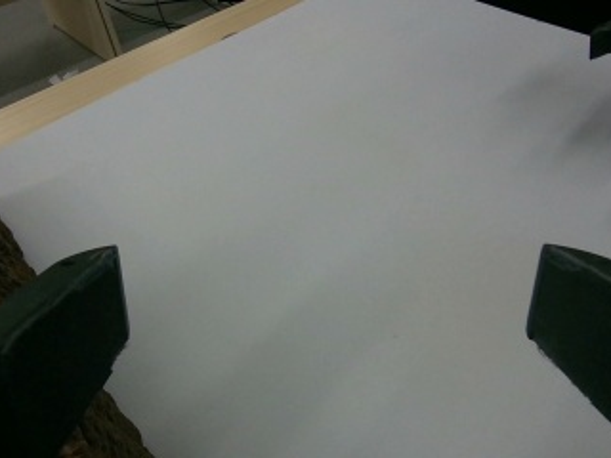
The distance from the camera to point (566, 424) is 0.221 meters.
From the camera's viewpoint, the closer of point (430, 73) and point (12, 52) is point (430, 73).
Of point (337, 266) and point (329, 113), nearest the camera position is point (337, 266).
